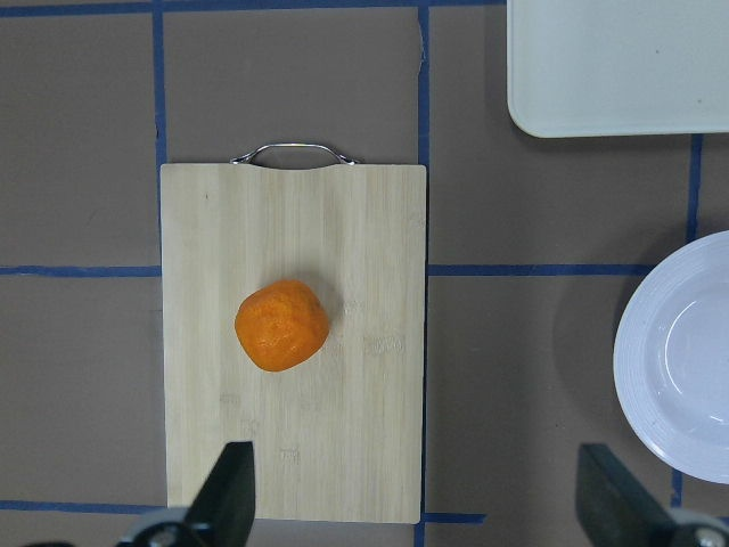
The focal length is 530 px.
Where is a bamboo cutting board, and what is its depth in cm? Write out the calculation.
Location: (333, 424)
Endpoints: (291, 519), (293, 172)
Size in pixels = √((293 - 291)² + (519 - 172)²) = 347 px
Actual size ≈ 32.8 cm
Distance from the camera = focal length × actual size / size in pixels = 530 × 32.8 / 347 = 50.1 cm
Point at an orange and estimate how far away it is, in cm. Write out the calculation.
Location: (281, 321)
Endpoints: (241, 345), (320, 306)
Size in pixels = √((320 - 241)² + (345 - 306)²) = 88 px
Actual size ≈ 7.1 cm
Distance from the camera = focal length × actual size / size in pixels = 530 × 7.1 / 88 = 42.8 cm
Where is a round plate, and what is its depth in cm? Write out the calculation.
Location: (672, 341)
Endpoints: (671, 255), (671, 465)
Size in pixels = 465 - 255 = 210 px
Actual size ≈ 18.4 cm
Distance from the camera = focal length × actual size / size in pixels = 530 × 18.4 / 210 = 46.4 cm
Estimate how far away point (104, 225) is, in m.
0.500
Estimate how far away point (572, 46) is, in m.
0.463
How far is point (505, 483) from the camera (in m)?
0.503
